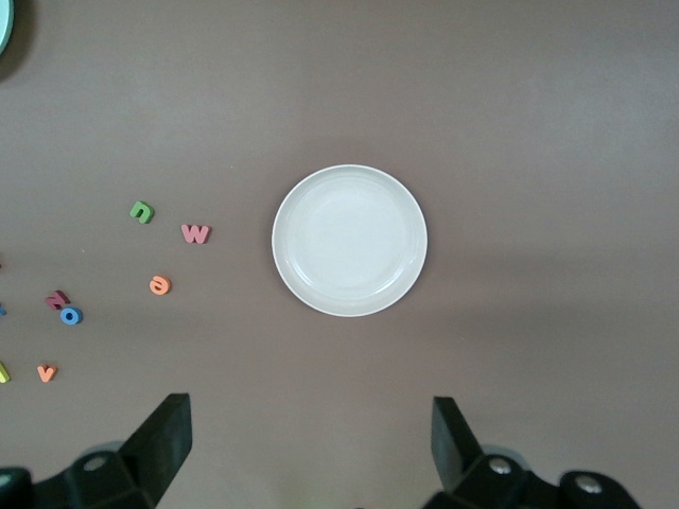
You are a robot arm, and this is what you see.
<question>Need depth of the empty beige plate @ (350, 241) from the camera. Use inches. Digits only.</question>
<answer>21.5</answer>
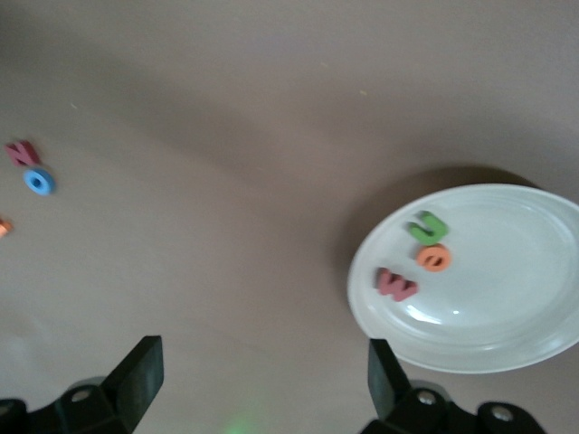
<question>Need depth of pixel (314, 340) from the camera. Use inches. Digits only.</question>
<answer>15.2</answer>
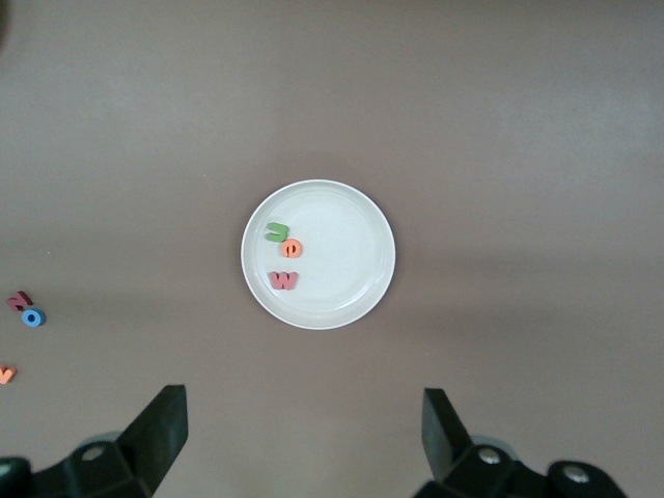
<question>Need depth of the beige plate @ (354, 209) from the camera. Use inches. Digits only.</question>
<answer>20.5</answer>
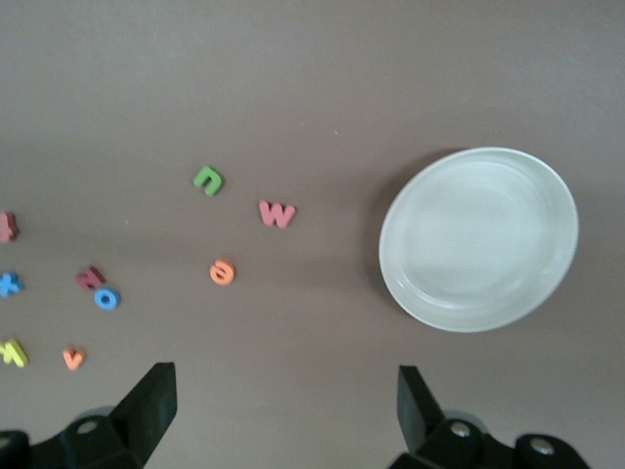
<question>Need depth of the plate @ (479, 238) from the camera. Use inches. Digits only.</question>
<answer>15.7</answer>
